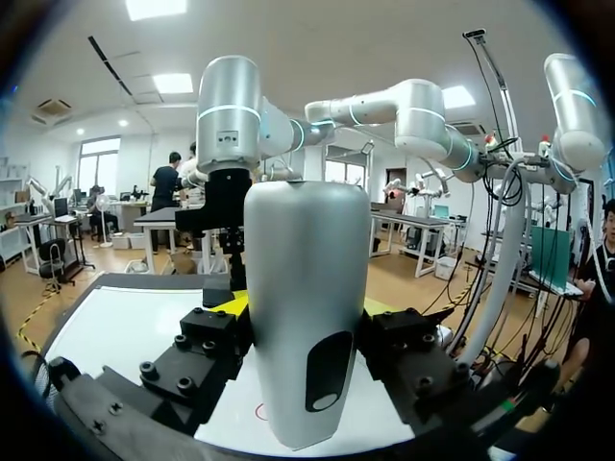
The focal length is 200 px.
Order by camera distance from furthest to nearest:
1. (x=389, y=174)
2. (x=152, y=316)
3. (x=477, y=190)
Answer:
(x=389, y=174)
(x=477, y=190)
(x=152, y=316)

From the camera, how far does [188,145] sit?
4075 mm

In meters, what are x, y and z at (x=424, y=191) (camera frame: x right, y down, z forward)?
(2.013, -0.562, 3.043)

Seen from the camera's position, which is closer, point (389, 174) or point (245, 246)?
point (245, 246)

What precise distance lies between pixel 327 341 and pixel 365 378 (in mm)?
241

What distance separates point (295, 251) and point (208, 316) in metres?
0.05

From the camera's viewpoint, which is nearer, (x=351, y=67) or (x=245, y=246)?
(x=245, y=246)

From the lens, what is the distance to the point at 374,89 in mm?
2441

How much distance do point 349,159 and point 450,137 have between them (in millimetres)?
5240

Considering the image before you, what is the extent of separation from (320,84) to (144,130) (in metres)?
4.23

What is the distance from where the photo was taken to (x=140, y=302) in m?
0.33

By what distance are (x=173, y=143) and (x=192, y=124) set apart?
30.34 inches

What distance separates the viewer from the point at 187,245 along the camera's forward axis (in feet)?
10.31

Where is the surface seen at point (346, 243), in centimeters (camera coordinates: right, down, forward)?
(1.5, 0.7, 7.4)

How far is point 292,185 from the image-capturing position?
0.238 ft

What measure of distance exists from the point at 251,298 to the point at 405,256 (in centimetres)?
384.0

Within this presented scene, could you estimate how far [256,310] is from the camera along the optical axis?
8.1cm

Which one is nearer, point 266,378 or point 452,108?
point 266,378

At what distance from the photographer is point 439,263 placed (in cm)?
237.2

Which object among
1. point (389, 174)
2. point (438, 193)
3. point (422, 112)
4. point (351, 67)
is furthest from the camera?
point (389, 174)

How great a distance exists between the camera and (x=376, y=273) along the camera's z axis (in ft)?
8.60

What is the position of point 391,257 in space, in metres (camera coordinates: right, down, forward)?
(1.496, 0.594, 3.341)

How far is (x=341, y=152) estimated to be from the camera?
17.200 feet
